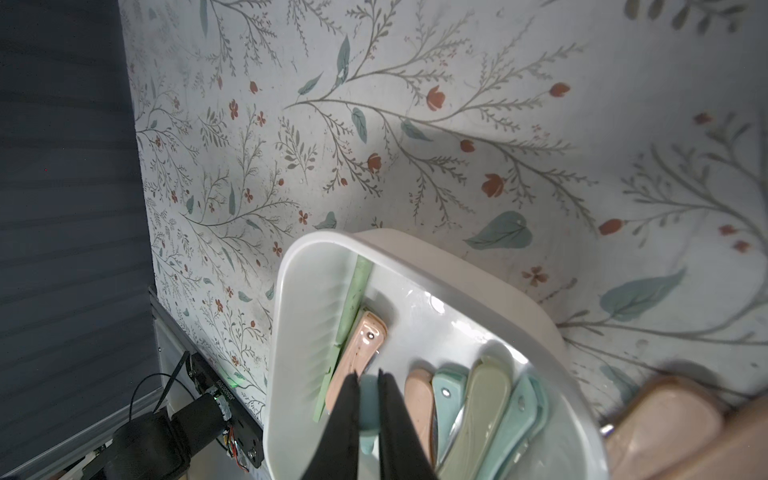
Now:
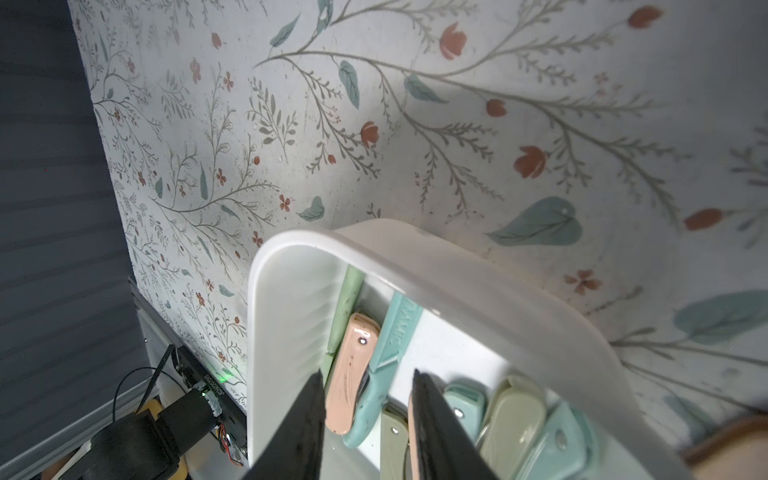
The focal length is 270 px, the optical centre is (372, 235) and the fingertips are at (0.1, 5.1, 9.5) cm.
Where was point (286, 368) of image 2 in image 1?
[300, 359]
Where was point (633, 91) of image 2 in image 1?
[557, 137]
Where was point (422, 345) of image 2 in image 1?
[416, 335]
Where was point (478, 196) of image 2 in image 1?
[457, 211]
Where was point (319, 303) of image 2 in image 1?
[330, 300]
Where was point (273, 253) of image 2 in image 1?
[300, 250]
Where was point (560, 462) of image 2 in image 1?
[521, 421]
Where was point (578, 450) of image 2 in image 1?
[532, 409]
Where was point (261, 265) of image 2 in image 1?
[289, 261]
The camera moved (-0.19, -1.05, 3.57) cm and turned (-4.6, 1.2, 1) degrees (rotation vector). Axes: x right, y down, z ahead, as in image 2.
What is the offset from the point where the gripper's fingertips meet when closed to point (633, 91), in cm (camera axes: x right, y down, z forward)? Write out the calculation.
In image 1: (557, 137)
Lens distortion: small
Corrected for the turn = (557, 137) rotated by (4.6, -1.2, -1) degrees = (553, 110)
Disparity in x = 553 − 633 = -80 px
Pixels from centre = 553 − 372 = 181 px
Depth = (focal length × move right − pixels from centre × move ahead) ÷ disparity = (270 × (-0.19) − 181 × 3.57) ÷ (-80) = (-51.3 − 646.17) ÷ (-80) = -697.47 ÷ (-80) = 8.7 cm
Right of the camera ≈ 8.5 cm
Down from the camera ≈ -4.4 cm
Offset = (right, down, depth) − fingertips = (8.5, -4.4, 8.7) − (0.1, 5.1, 9.5) = (8.4, -9.5, -0.8) cm
Between the fingers? no
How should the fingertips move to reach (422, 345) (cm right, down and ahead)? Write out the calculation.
In image 1: (416, 335)
Lens distortion: small
Corrected for the turn = (416, 335) rotated by (4.6, -1.2, -1) degrees = (411, 310)
Disparity in y = 310 − 345 = -35 px
Pixels from centre = 310 − 235 = 75 px
Depth = (focal length × move down − pixels from centre × move ahead) ÷ disparity = (270 × (-1.05) − 75 × 3.57) ÷ (-35) = (-283.5 − 267.75) ÷ (-35) = -551.25 ÷ (-35) = 15.8 cm
Right of the camera ≈ 2.9 cm
Down from the camera ≈ 6.0 cm
Offset = (right, down, depth) − fingertips = (2.9, 6.0, 15.8) − (0.1, 5.1, 9.5) = (2.8, 0.9, 6.3) cm
Between the fingers? no
